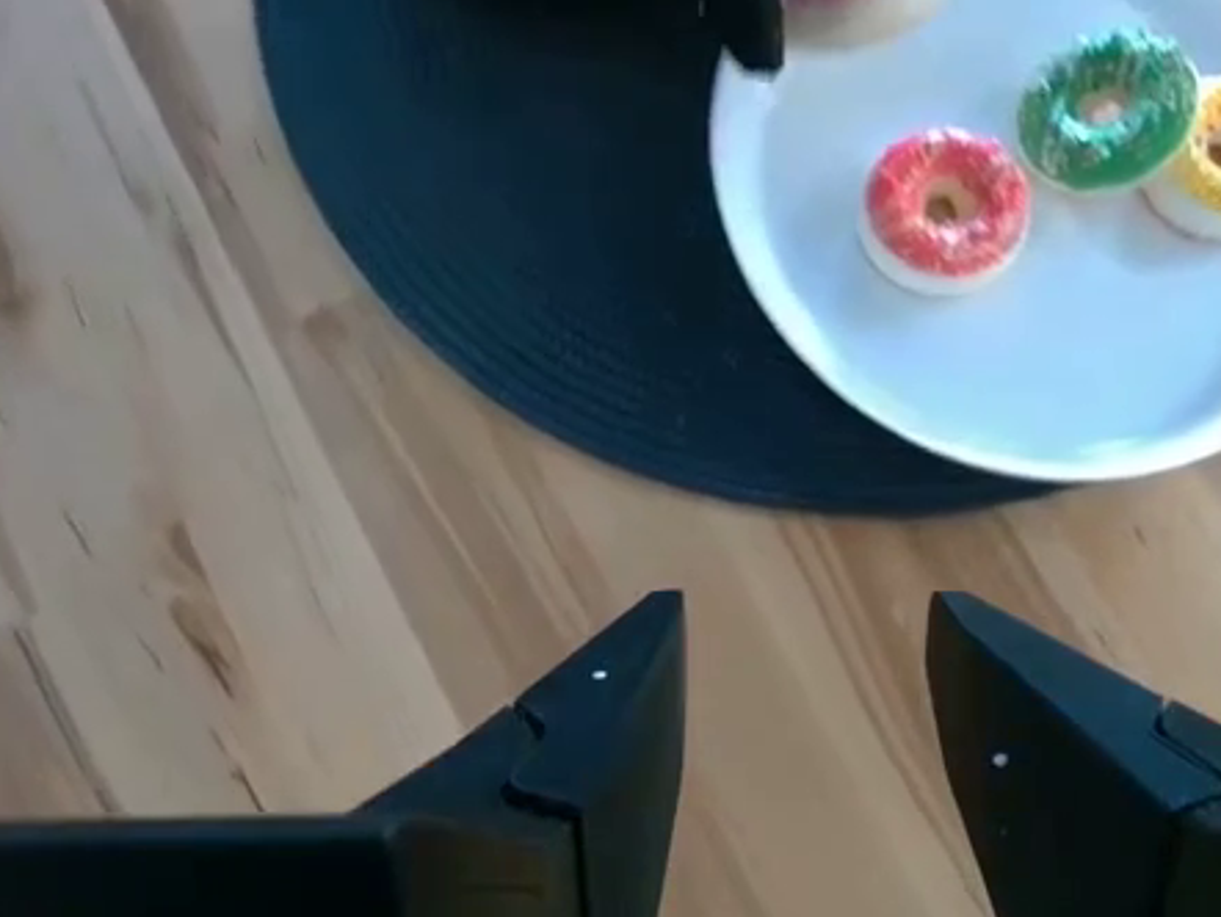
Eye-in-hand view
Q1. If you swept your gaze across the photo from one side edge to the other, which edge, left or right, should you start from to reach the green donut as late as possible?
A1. left

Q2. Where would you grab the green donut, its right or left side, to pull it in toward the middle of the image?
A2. left

